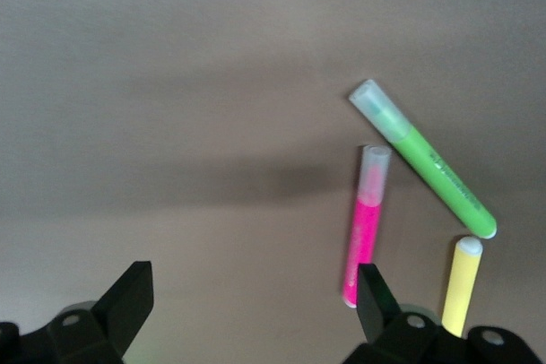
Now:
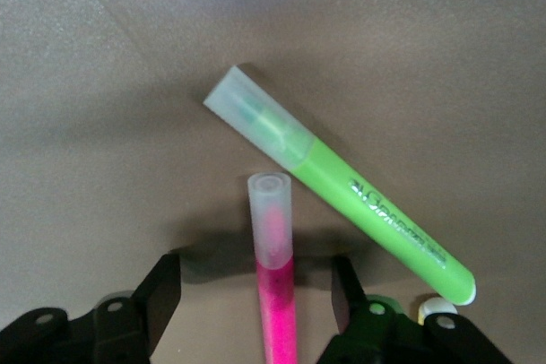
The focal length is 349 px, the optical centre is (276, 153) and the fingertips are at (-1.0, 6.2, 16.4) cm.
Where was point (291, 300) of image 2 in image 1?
[376, 226]
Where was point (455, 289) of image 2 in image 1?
[483, 227]
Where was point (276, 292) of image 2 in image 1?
[368, 222]
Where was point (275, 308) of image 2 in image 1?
[365, 233]
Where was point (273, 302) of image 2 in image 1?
[365, 231]
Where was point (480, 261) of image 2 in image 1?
[502, 206]
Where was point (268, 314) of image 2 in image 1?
[359, 236]
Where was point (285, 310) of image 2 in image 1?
[371, 234]
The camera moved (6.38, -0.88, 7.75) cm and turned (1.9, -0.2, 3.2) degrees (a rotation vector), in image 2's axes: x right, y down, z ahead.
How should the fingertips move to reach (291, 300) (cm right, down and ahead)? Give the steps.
Match in image 1: (376, 226)
Lens distortion: small
Without the rotation = (376, 226) rotated by (-1.9, 0.2, -3.2) degrees = (382, 232)
Shift in x = 382 - 291 = 91 px
Pixels from centre = 382 - 276 = 106 px
Depth = (focal length * move right - pixels from centre * move ahead) / shift = (349 * 6.38 - 106 * 7.75) / 91 = (2226.62 - 821.5) / 91 = 1405.12 / 91 = 15.4 cm
Right of the camera = (x - centre x) * depth / focal length = (291 - 276) * 15.4 / 349 = 0.7 cm
Down from the camera = (y - centre y) * depth / focal length = (300 - 153) * 15.4 / 349 = 6.5 cm
Offset = (right, down, depth) - fingertips = (0.7, 6.5, 15.4) - (-1.0, 6.2, 16.4) = (1.7, 0.3, -1.0) cm
Is that point where the fingertips would close? yes
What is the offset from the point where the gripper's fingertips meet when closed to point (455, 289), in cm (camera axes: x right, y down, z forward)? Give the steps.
Match in image 1: (483, 227)
Lens distortion: small
Without the rotation = (483, 227) rotated by (-1.9, 0.2, -3.2) degrees = (490, 227)
Shift in y = 227 - 289 = -62 px
Pixels from centre = 227 - 153 = 74 px
Depth = (focal length * move down - pixels from centre * move ahead) / shift = (349 * (-0.88) - 74 * 7.75) / (-62) = (-307.12 - 573.5) / (-62) = -880.62 / (-62) = 14.2 cm
Right of the camera = (x - centre x) * depth / focal length = (455 - 276) * 14.2 / 349 = 7.3 cm
Down from the camera = (y - centre y) * depth / focal length = (289 - 153) * 14.2 / 349 = 5.5 cm
Offset = (right, down, depth) - fingertips = (7.3, 5.5, 14.2) - (-1.0, 6.2, 16.4) = (8.3, -0.7, -2.2) cm
Is that point where the fingertips would close? no
